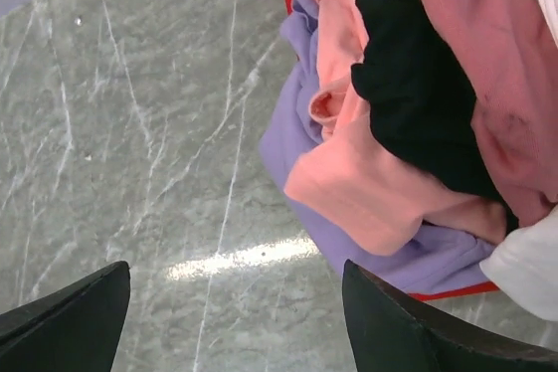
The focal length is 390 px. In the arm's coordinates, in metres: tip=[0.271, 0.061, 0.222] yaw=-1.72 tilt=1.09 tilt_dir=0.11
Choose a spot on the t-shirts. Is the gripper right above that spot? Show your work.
T-shirts: pixel (399, 186)
Spot straight below the gripper: (353, 278)
Gap right in the picture ≈ 0.054 m
Gap up in the picture ≈ 0.046 m
Picture right, in the arm's axes = (cos(yaw), sin(yaw)) = (cos(-1.72), sin(-1.72)) = (-0.149, -0.989)
Picture up, in the arm's axes = (-sin(yaw), cos(yaw)) = (0.989, -0.149)
Move = gap right × picture right + gap up × picture up = 0.054 × (-0.149, -0.989) + 0.046 × (0.989, -0.149) = (0.037, -0.060) m
New position = tip + move = (0.271, 0.061) + (0.037, -0.060) = (0.308, 0.001) m
Distance to move = √(0.037² + (-0.060)²) = 0.070 m
Lined up (within 0.02 m)? 0.070 ≥ 0.02, so no
